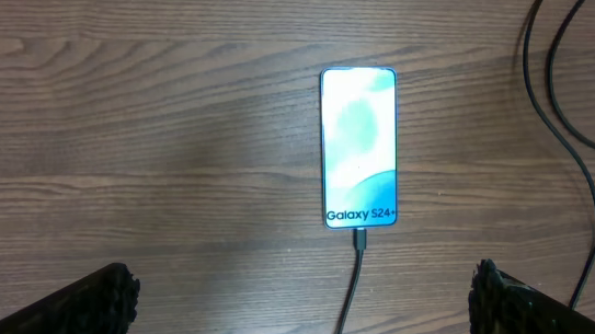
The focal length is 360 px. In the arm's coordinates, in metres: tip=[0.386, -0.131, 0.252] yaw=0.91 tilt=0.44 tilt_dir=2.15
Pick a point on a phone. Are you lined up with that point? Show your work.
Phone: at (358, 88)
Spot straight below the gripper: (267, 182)
Offset right in the image: about 0.087 m
Offset up in the image: about 0.092 m
Image right, in the arm's axes = (cos(yaw), sin(yaw)) = (cos(0.91), sin(0.91)) = (0.614, 0.790)
Image up, in the arm's axes = (-sin(yaw), cos(yaw)) = (-0.790, 0.614)
Move = offset right * image right + offset up * image up = 0.087 * (0.614, 0.790) + 0.092 * (-0.790, 0.614) = (-0.019, 0.125) m
Goal = tip + move = (0.386, -0.131) + (-0.019, 0.125) = (0.367, -0.006) m
Length of the move = sqrt((-0.019)^2 + 0.125^2) = 0.126 m
Lined up (within 0.02 m)? 0.126 >= 0.02, so no
